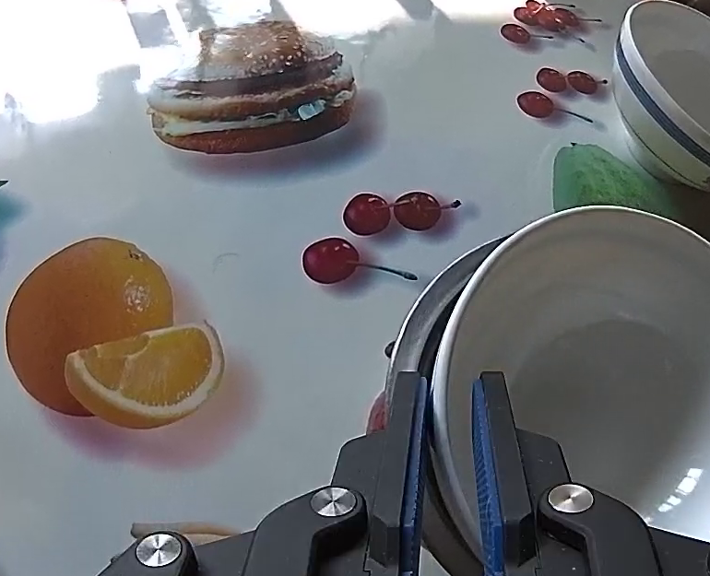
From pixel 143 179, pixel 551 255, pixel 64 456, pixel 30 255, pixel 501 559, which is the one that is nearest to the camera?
pixel 501 559

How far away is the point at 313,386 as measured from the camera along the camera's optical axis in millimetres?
185

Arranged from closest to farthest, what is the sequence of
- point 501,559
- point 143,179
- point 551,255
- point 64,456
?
point 501,559 < point 551,255 < point 64,456 < point 143,179

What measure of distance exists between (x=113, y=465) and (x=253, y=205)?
0.351ft

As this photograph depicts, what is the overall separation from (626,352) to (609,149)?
14.6 centimetres

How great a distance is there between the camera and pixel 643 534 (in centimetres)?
6.6

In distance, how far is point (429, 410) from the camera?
115mm

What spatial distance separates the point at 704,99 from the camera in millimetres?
248

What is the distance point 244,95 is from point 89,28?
0.10m

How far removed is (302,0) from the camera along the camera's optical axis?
0.27 m

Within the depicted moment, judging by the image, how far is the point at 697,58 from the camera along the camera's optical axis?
23.9 centimetres

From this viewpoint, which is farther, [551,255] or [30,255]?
[30,255]

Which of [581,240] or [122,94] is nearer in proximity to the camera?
[581,240]

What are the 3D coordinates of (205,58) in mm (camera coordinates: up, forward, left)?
(104, 241, 72)

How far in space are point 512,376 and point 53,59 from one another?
9.58 inches

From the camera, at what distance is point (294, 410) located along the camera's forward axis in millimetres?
181

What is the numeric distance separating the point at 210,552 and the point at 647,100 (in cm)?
22.3

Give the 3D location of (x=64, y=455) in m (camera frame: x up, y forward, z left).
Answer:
(-0.054, 0.160, 0.095)

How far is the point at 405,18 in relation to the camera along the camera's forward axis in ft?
0.91

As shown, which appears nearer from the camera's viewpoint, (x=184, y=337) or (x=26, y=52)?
(x=184, y=337)

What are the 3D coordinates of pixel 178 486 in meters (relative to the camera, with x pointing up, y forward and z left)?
(-0.062, 0.164, 0.056)

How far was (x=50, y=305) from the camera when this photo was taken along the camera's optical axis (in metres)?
0.18

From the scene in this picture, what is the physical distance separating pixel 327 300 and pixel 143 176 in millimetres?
88
